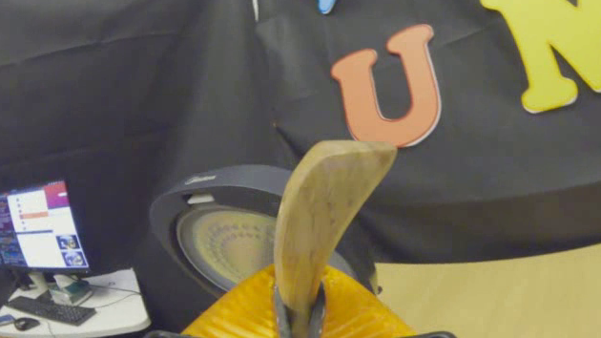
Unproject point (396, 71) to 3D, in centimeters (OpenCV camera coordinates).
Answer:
(24.3, -27.6, 72.9)

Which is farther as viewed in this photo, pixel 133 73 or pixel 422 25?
pixel 133 73

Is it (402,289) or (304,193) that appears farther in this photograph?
(402,289)

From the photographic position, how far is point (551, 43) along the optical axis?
40.1 centimetres

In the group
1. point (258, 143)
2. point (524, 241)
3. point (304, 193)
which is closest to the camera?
point (304, 193)

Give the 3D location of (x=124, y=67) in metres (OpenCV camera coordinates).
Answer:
(-0.660, -0.422, 0.986)

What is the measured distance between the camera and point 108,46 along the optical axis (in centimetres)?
95.6

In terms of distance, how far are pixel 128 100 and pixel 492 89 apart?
3.724 ft

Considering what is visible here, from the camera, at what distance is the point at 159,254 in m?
1.056

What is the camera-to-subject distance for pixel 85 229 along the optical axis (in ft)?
3.242

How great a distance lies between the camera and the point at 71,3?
85.9cm

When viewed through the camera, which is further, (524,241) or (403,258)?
(403,258)

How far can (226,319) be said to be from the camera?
3.66 inches

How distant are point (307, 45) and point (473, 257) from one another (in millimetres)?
877

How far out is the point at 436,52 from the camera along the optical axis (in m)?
0.629

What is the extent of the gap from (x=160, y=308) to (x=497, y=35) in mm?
1471

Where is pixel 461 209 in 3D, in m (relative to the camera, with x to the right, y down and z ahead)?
(0.373, 0.111, 0.658)

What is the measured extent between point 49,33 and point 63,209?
832mm

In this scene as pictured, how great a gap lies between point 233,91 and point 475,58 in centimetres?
84.3

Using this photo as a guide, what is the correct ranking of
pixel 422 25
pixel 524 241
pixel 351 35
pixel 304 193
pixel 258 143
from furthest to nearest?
1. pixel 258 143
2. pixel 351 35
3. pixel 422 25
4. pixel 524 241
5. pixel 304 193

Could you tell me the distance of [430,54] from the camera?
25.33 inches

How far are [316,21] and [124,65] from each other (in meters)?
0.728

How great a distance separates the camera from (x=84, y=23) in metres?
0.903
